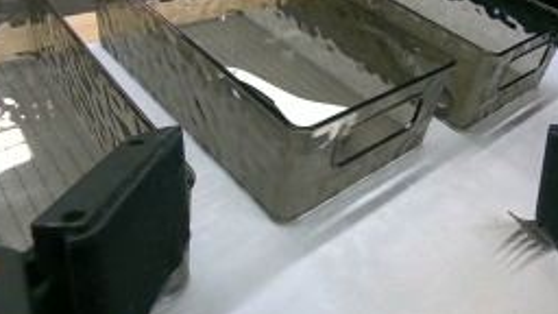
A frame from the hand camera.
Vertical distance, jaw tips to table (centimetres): 15
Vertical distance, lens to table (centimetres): 22
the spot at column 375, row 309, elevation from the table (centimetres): 0
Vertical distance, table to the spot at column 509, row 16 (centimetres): 6
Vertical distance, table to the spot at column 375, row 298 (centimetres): 0
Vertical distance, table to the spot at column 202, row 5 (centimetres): 2
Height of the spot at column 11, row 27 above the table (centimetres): 4
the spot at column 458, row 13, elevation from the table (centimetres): 4
